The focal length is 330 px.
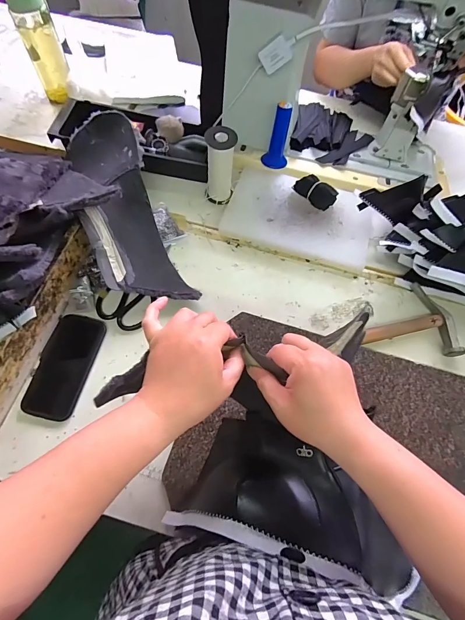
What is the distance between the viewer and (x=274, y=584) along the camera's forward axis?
27.6 centimetres

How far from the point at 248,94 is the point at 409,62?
342mm

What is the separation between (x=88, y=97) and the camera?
0.771m

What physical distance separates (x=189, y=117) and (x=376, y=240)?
0.572m

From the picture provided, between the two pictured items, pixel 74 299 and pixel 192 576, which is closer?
pixel 192 576

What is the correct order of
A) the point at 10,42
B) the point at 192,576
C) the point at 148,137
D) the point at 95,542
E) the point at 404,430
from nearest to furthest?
the point at 192,576 < the point at 404,430 < the point at 148,137 < the point at 10,42 < the point at 95,542

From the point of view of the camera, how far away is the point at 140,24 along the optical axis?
1.563 m

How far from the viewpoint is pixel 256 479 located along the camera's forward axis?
0.396 metres

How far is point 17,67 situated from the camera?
0.887 metres

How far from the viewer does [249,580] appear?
259mm

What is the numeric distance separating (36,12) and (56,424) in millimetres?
850

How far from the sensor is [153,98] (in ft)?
2.797

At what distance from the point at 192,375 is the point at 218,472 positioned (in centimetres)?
19.0

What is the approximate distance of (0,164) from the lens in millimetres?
558

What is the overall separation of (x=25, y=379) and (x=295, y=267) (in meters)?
0.520

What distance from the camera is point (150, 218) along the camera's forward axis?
636 mm

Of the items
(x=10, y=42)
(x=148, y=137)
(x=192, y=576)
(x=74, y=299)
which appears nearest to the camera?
(x=192, y=576)

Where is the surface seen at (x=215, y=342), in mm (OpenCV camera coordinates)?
(-15, 30, 300)

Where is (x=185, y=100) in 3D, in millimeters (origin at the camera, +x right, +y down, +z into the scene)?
(-125, -552, 863)

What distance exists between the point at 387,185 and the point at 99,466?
767mm

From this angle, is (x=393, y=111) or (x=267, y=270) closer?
(x=267, y=270)

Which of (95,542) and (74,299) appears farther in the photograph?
(95,542)

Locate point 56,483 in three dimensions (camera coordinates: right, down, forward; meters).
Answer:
(-0.129, 0.126, 0.239)
